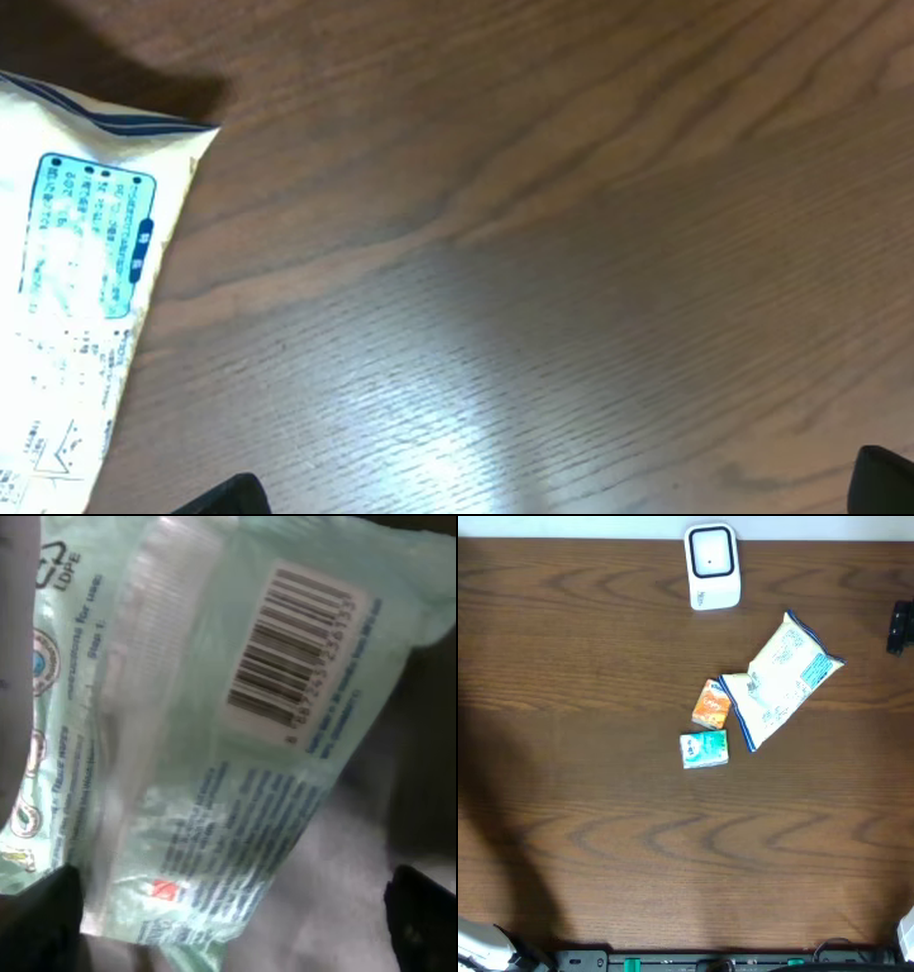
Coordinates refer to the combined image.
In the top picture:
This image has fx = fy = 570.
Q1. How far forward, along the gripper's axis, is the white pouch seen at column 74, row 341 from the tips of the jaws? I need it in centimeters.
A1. It's 11.8 centimeters.

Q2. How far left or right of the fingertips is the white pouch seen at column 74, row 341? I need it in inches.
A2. Roughly 7.1 inches to the left for the white pouch seen at column 74, row 341.

